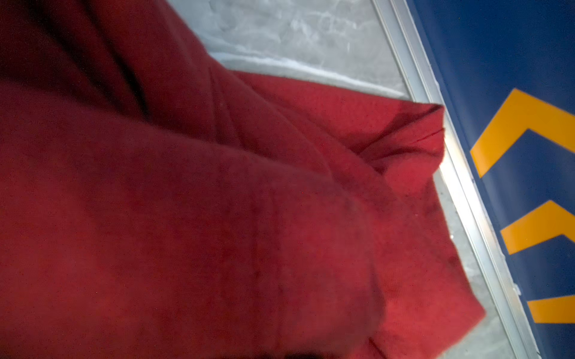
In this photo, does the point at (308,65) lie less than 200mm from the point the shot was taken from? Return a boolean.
True
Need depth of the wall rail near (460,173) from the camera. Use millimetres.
186
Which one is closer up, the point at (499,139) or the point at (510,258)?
point at (499,139)
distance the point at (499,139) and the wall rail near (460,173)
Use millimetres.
38
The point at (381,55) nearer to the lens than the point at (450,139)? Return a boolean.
True
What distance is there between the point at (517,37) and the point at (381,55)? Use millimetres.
85
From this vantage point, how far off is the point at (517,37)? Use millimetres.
123
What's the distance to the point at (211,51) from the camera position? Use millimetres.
106
